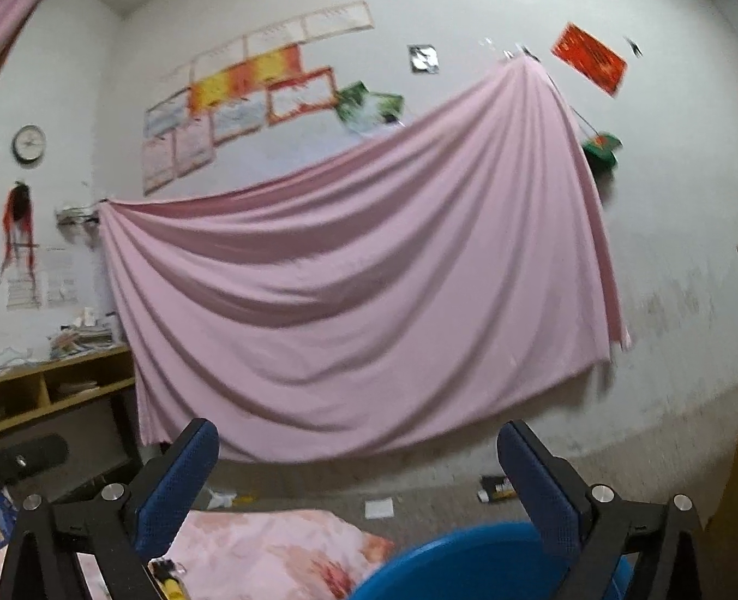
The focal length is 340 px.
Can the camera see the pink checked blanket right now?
nope
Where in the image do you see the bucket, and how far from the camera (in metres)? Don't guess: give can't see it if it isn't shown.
x=444, y=588, 0.256m
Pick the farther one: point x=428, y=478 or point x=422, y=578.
point x=428, y=478
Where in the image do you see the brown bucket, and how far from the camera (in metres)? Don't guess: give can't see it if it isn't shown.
can't see it
